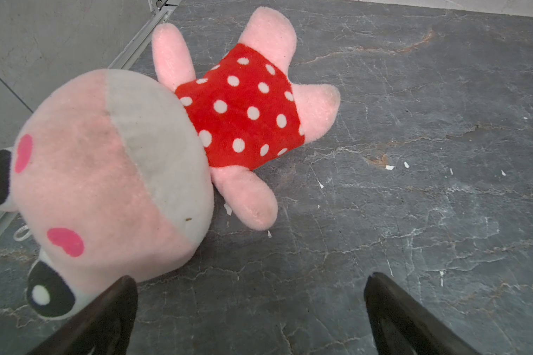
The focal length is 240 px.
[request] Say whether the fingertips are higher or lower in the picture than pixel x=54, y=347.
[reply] higher
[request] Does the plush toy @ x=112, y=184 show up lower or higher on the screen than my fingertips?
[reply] higher
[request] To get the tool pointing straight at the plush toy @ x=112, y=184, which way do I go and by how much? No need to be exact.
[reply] left: 6 cm, up: 3 cm
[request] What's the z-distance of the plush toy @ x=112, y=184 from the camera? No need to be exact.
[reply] 10 cm
